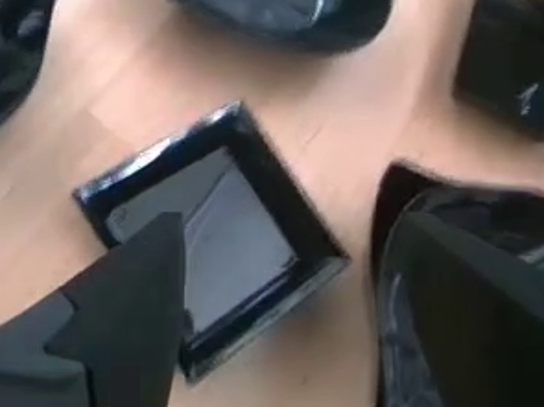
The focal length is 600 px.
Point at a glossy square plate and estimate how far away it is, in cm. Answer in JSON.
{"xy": [211, 175], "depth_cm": 19.5}
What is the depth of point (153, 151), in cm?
19.0
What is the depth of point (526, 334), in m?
0.07
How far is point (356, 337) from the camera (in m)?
0.20
